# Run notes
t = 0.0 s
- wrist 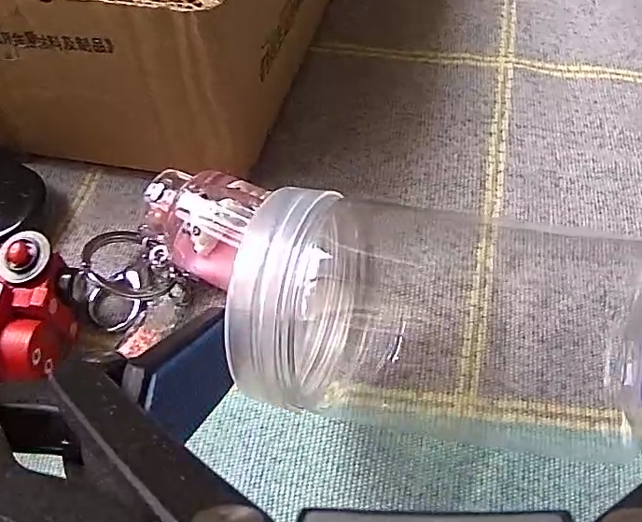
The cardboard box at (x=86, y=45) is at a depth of 20.3 cm.
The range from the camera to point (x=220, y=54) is 20.0 cm.
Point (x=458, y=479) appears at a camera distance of 18.1 cm.
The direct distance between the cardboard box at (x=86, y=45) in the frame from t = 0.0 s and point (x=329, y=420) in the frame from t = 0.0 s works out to 13.5 cm.
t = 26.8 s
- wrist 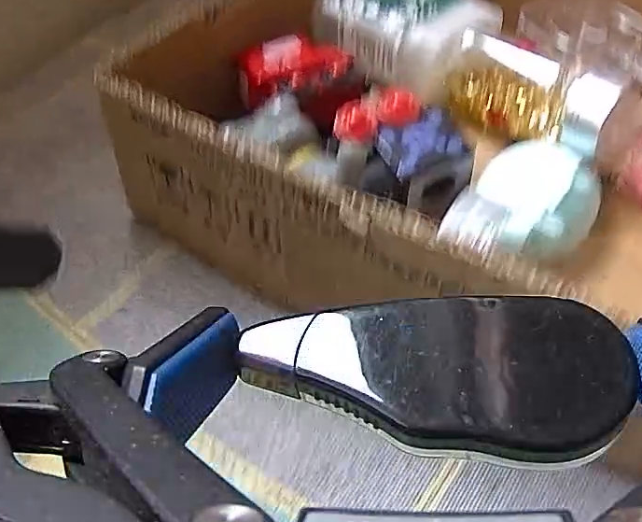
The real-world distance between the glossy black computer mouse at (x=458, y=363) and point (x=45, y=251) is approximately 11.6 cm.
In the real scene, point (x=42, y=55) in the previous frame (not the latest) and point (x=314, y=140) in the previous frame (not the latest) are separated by 10.6 cm, point to point.
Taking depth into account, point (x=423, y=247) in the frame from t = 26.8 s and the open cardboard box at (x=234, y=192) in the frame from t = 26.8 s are 7.9 cm apart.
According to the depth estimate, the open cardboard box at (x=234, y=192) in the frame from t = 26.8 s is 25.2 cm from the camera.
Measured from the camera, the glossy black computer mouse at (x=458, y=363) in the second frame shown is 12.5 cm away.
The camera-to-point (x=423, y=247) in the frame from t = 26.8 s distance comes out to 20.7 cm.
